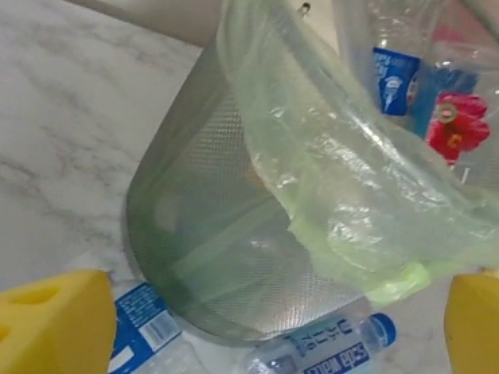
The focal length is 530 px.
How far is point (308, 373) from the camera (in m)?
0.411
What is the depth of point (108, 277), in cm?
39.6
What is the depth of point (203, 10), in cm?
65.7
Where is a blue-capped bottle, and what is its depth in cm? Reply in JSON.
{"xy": [301, 366], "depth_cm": 41.2}
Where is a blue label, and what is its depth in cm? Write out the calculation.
Location: (398, 69)
Edge pixels: (397, 53), (397, 115)
Apparent span = 115 − 53 = 62 px
Real span ≈ 4.1 cm
Depth = focal length × real span / apparent span = 530 × 4.1 / 62 = 35.0 cm
